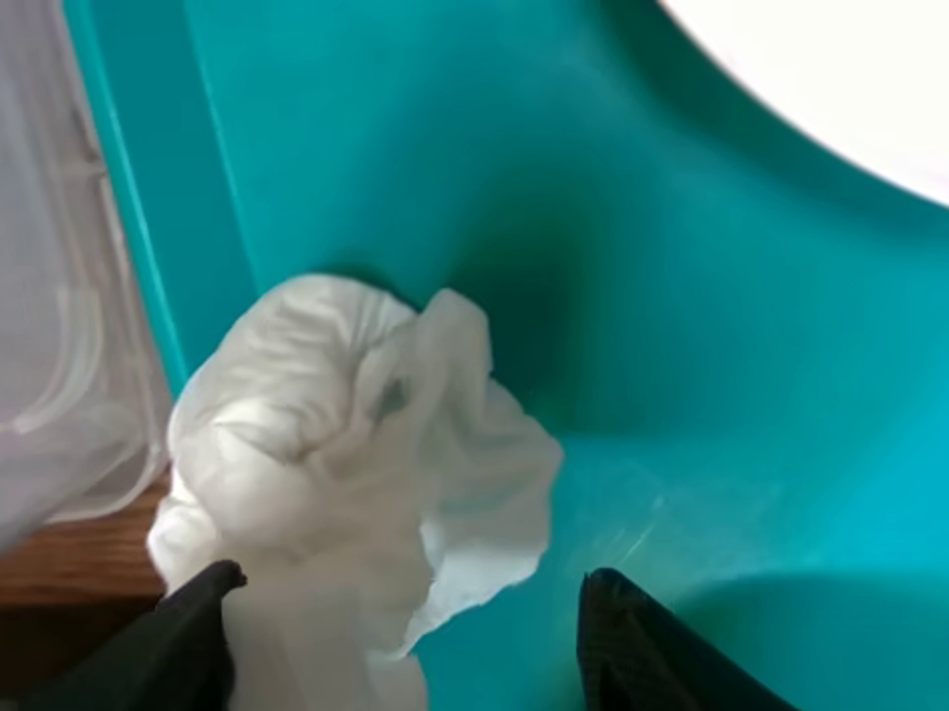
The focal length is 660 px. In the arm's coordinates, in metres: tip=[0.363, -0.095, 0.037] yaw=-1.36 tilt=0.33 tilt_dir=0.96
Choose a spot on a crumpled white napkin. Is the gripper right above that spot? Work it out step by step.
Crumpled white napkin: pixel (357, 464)
Going straight down, the gripper lands at: (415, 585)
Offset right in the image ≈ -0.011 m
Offset up in the image ≈ 0.016 m
Image right, in the arm's axes = (cos(yaw), sin(yaw)) = (cos(-1.36), sin(-1.36)) = (0.209, -0.978)
Image up, in the arm's axes = (-sin(yaw), cos(yaw)) = (0.978, 0.209)
Move = offset right × image right + offset up × image up = -0.011 × (0.209, -0.978) + 0.016 × (0.978, 0.209) = (0.013, 0.014) m
Goal = tip + move = (0.363, -0.095) + (0.013, 0.014) = (0.376, -0.081) m
Distance to move = √(0.013² + 0.014²) = 0.019 m
Lined up (within 0.02 m)? 0.019 < 0.02, so yes
